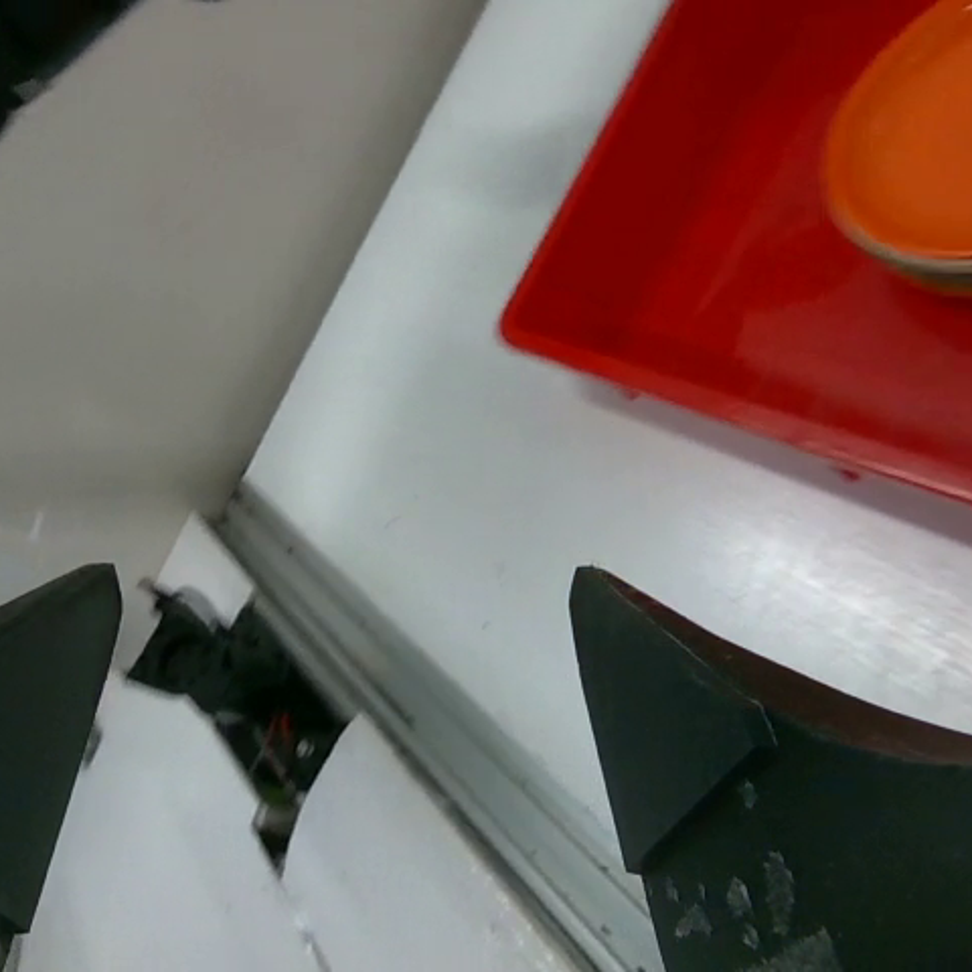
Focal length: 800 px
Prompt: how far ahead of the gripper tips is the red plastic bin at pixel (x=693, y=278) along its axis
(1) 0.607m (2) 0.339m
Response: (2) 0.339m

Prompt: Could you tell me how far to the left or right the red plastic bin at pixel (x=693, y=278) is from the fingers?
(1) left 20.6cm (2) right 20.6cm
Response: (2) right 20.6cm

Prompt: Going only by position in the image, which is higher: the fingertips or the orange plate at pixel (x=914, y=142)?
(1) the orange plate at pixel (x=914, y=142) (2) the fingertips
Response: (1) the orange plate at pixel (x=914, y=142)

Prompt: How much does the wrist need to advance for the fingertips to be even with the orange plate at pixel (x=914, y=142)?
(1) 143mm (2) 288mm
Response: (2) 288mm

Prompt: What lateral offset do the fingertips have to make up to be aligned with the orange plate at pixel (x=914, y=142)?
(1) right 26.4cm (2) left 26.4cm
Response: (1) right 26.4cm

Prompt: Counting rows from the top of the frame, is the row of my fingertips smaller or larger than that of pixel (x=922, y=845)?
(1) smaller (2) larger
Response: (1) smaller

